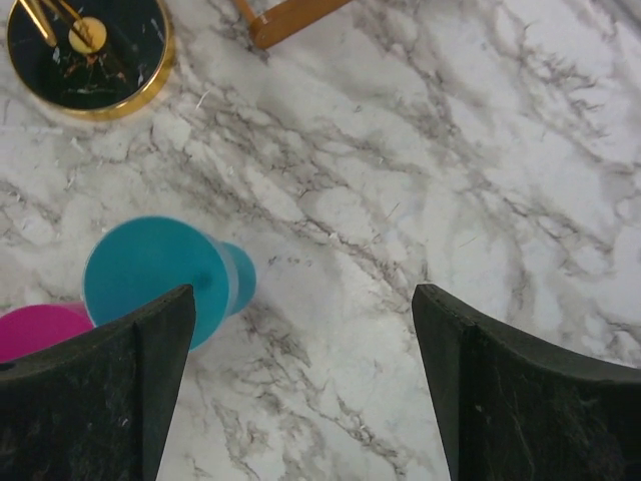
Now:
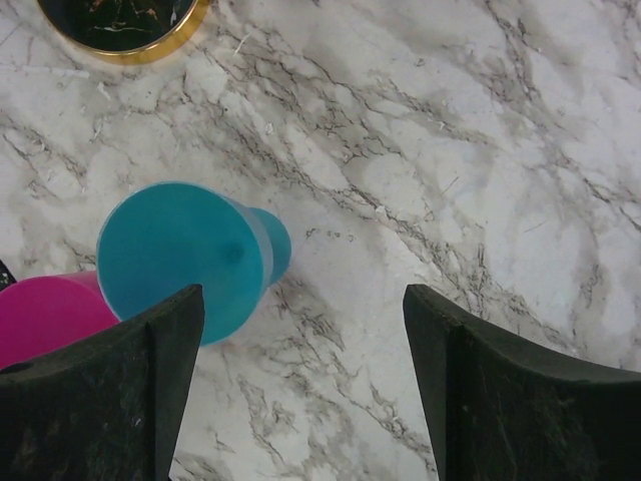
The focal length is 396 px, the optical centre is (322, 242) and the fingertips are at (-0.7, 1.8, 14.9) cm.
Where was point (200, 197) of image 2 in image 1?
[175, 229]
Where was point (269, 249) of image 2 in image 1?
[235, 275]
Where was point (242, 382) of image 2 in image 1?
[217, 406]
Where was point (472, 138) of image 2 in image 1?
[407, 170]
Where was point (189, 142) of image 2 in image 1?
[158, 186]
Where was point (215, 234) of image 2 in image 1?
[188, 260]
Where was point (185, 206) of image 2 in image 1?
[162, 237]
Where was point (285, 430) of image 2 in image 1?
[261, 449]
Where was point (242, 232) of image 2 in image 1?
[212, 260]
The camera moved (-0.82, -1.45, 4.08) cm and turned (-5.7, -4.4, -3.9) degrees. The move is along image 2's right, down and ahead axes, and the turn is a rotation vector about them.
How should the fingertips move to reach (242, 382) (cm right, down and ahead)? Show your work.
In image 1: (217, 406)
Lens distortion: small
Corrected for the turn = (217, 406) rotated by (5.7, 4.4, 3.9) degrees = (243, 353)
Parallax in y = 353 − 382 = -29 px
Pixels from centre = 353 − 242 = 111 px
Depth = (focal length × move down − pixels from centre × move ahead) / parallax = (396 × (-1.45) − 111 × 4.08) / (-29) = (-574.2 − 452.88) / (-29) = -1027.08 / (-29) = 35.4 cm
Right of the camera = (x − centre x) × depth / focal length = (242 − 322) × 35.4 / 396 = -7.2 cm
Down from the camera = (y − centre y) × depth / focal length = (382 − 242) × 35.4 / 396 = 12.5 cm
From the fingertips = (right, down, depth) − fingertips = (-7.2, 12.5, 35.4) − (-0.7, 1.8, 14.9) = (-6.5, 10.7, 20.5) cm
Would the fingertips close on that exact spot? no
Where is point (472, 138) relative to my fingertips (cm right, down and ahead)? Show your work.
In image 1: (407, 170)
Lens distortion: small
Corrected for the turn = (407, 170) rotated by (5.7, 4.4, 3.9) degrees = (448, 134)
Parallax in x = 448 − 472 = -24 px
Pixels from centre = 448 − 322 = 126 px
Depth = (focal length × move right − pixels from centre × move ahead) / parallax = (396 × (-0.82) − 126 × 4.08) / (-24) = (-324.72 − 514.08) / (-24) = -838.8 / (-24) = 34.9 cm
Right of the camera = (x − centre x) × depth / focal length = (472 − 322) × 34.9 / 396 = 13.2 cm
Down from the camera = (y − centre y) × depth / focal length = (138 − 242) × 34.9 / 396 = -9.2 cm
From the fingertips = (right, down, depth) − fingertips = (13.2, -9.2, 34.9) − (-0.7, 1.8, 14.9) = (13.9, -11.0, 20.0) cm
Would the fingertips close on that exact spot? no
